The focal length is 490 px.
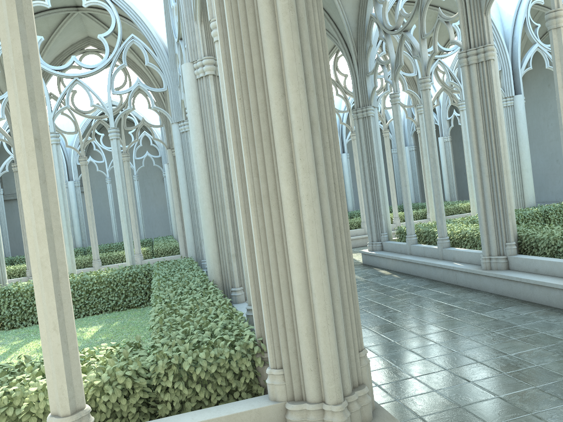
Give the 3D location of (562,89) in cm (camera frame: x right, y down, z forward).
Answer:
(383, -165, 665)

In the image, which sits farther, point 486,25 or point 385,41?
point 385,41

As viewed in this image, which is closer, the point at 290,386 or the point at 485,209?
the point at 290,386

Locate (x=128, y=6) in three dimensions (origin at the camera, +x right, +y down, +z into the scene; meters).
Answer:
(-3.48, -4.66, 11.13)

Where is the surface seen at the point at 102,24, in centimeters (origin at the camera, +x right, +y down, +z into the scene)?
(-505, -527, 1377)

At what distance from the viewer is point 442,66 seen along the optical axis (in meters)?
13.3

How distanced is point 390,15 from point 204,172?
11935 mm

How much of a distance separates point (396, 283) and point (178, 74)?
6.43 meters

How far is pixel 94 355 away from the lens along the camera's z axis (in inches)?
159

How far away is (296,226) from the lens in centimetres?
322

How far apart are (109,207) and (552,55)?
81.4 ft

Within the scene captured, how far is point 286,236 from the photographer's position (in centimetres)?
325

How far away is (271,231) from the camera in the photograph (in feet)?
10.9

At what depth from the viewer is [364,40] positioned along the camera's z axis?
40.2 ft

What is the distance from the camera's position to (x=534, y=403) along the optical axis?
13.4 ft

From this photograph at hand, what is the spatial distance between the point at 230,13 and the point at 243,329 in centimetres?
251

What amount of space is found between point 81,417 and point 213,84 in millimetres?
4878

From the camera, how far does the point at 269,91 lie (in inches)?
127

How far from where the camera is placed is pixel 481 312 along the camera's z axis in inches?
275

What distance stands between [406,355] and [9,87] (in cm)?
473

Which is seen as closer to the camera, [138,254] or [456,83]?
[456,83]

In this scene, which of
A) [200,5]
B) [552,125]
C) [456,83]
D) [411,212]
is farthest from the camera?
[552,125]

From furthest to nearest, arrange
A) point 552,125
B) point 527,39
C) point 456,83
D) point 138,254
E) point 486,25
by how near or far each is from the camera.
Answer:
point 552,125
point 527,39
point 138,254
point 456,83
point 486,25
